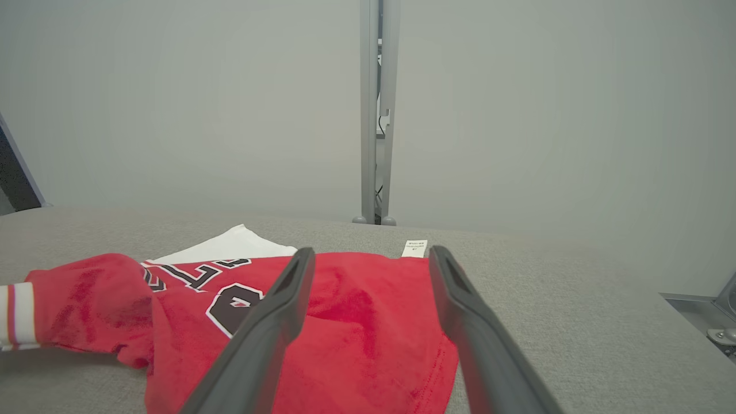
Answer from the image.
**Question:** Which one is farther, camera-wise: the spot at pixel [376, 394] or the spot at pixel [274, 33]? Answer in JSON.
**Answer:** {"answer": "spot at pixel [274, 33]"}

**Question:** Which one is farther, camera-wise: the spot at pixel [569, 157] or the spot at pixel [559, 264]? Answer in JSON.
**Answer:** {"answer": "spot at pixel [569, 157]"}

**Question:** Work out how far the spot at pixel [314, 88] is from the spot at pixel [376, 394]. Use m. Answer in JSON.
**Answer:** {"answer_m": 0.581}

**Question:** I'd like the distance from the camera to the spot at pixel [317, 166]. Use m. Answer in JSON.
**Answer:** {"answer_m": 0.677}

